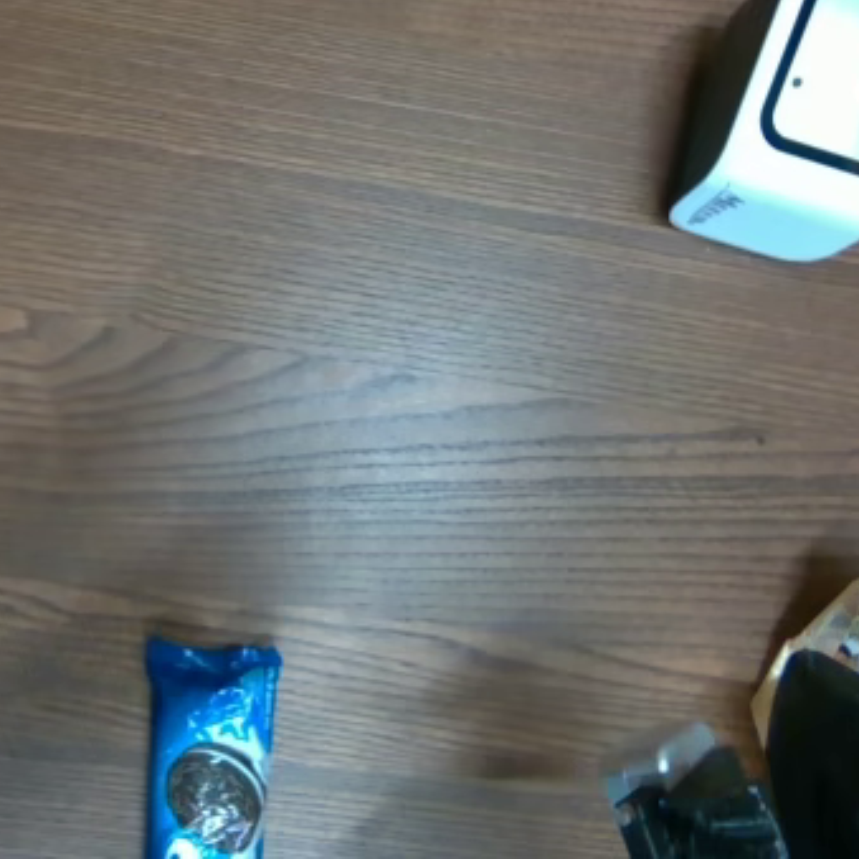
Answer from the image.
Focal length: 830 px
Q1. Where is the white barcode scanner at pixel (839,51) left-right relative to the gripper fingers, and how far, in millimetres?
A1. Looks like 226 mm right.

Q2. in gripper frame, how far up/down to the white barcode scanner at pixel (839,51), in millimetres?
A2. Move the gripper 54 mm up.

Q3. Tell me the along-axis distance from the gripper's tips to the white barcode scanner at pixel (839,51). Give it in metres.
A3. 0.322 m from the fingertips.

